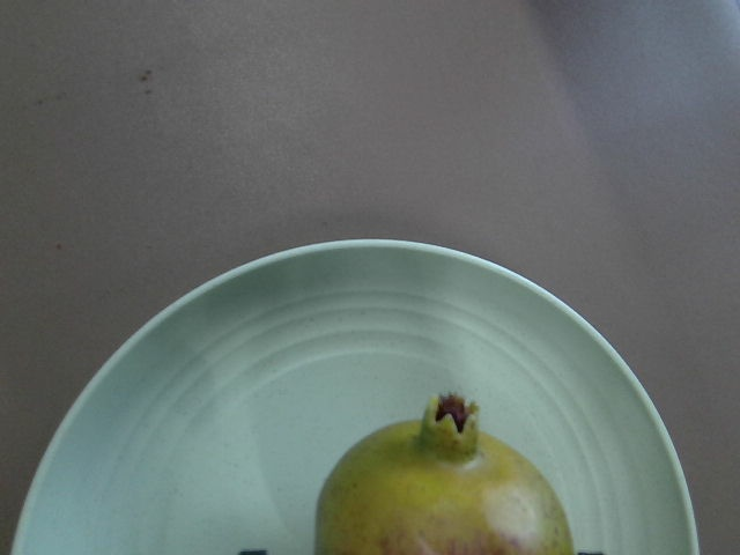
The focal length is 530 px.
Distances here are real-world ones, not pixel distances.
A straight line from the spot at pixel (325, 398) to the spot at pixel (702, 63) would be 23 centimeters long.
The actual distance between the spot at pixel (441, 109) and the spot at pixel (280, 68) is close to 7 centimeters.
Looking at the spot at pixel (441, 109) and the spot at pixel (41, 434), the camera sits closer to the spot at pixel (41, 434).
